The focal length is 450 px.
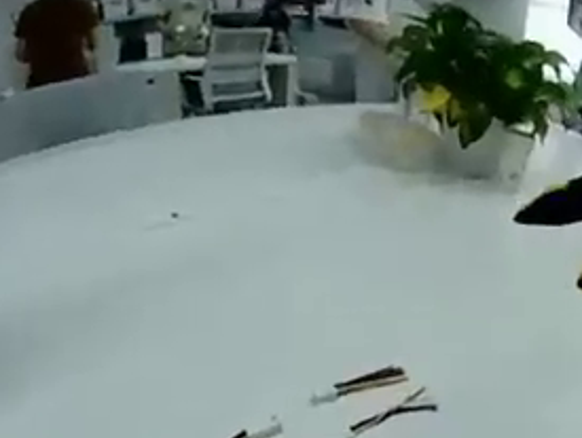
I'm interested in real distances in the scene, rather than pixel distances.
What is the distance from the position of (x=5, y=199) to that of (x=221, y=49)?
2707 mm

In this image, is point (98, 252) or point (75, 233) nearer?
point (98, 252)

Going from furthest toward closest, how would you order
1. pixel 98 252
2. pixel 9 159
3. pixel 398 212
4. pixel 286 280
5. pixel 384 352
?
pixel 9 159 → pixel 398 212 → pixel 98 252 → pixel 286 280 → pixel 384 352

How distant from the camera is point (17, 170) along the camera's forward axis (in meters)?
0.850

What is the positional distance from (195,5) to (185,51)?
2.665 ft

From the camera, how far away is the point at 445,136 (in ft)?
2.610

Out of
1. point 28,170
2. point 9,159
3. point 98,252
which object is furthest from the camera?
point 9,159

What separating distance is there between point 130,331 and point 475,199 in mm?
584

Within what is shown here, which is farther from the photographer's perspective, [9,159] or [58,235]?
[9,159]

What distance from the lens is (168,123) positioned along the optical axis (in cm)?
112.6

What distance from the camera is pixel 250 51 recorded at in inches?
125.61

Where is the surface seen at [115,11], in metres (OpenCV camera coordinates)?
(-1.808, -2.324, 4.158)

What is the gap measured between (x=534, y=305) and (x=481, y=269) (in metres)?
0.082

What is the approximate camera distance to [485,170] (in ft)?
2.606

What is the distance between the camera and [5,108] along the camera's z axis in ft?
3.143

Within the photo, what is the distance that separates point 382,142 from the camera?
933 mm

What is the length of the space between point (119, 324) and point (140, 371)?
0.231ft

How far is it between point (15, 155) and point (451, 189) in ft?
3.318

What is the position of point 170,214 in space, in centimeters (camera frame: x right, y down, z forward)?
(-16.5, -1.0, 60.2)

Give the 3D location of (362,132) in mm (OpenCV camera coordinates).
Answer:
(173, -219, 1084)

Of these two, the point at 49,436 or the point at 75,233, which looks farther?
the point at 75,233

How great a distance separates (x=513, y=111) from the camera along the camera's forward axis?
0.726 metres

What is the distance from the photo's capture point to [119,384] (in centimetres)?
31.4
